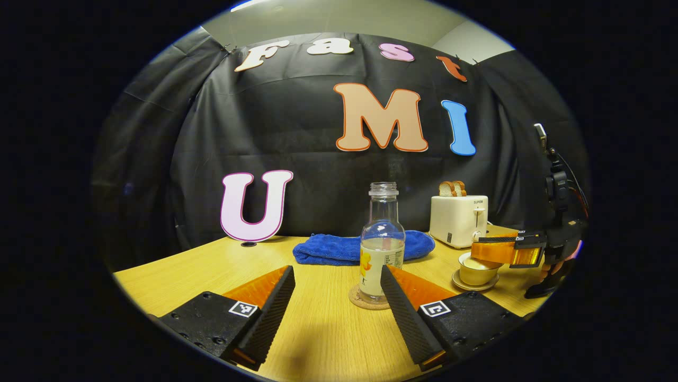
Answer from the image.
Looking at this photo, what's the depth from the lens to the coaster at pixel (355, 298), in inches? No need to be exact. 9 in
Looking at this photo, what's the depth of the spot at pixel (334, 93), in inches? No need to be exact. 23 in
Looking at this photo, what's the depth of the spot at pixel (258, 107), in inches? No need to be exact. 23 in
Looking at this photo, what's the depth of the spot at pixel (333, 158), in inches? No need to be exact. 24 in
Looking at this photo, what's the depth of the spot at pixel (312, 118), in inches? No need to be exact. 23 in
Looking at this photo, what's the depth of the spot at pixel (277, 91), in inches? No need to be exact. 23 in
